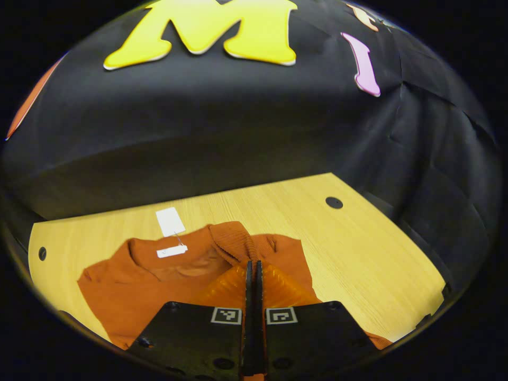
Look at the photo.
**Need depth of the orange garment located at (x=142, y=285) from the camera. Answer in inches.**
Around 6.8 in.

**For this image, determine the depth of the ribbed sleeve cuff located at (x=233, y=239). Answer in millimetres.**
The camera is 265 mm from the ribbed sleeve cuff located at (x=233, y=239).

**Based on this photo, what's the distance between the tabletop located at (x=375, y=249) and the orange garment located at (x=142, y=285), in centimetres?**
Estimated: 44.4 cm.

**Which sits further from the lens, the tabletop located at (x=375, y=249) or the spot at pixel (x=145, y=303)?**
My answer is the tabletop located at (x=375, y=249).

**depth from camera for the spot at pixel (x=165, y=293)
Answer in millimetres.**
Close to 174 mm.

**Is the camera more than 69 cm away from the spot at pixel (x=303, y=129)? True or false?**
False.

